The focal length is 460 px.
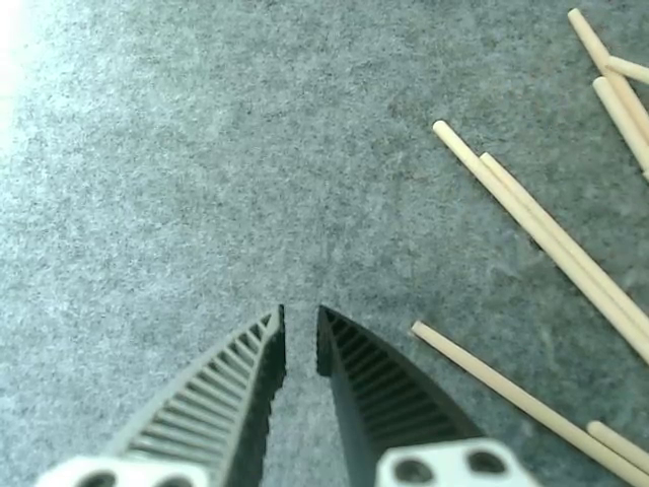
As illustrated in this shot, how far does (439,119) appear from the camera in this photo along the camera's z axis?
0.19m

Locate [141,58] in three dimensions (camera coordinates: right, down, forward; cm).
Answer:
(-8.7, -8.9, 22.1)

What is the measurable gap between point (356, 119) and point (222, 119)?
0.198 feet

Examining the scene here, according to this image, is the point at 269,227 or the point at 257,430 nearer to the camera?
the point at 257,430

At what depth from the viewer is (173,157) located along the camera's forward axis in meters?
0.20

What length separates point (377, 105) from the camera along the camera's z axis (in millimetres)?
198

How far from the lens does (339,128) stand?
0.20 metres

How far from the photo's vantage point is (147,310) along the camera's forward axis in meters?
0.19

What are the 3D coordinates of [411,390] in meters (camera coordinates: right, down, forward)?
(0.019, 0.031, 0.098)

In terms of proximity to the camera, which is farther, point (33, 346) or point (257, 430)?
point (33, 346)

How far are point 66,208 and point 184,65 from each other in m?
0.09

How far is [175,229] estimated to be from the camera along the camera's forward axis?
0.646 ft

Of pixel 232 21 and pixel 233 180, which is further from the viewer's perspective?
pixel 232 21

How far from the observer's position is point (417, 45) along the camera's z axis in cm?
20.3

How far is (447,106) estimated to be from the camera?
0.637ft

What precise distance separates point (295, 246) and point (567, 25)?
14.9 cm

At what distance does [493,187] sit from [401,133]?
4.4 centimetres

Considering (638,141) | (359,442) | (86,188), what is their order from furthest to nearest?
1. (86,188)
2. (638,141)
3. (359,442)

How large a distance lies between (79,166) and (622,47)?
24.2 centimetres

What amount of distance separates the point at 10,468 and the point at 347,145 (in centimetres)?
18.9

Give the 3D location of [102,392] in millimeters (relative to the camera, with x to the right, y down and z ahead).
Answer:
(-88, 59, 184)

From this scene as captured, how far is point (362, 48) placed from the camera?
206 mm

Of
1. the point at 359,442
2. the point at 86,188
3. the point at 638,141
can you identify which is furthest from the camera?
the point at 86,188
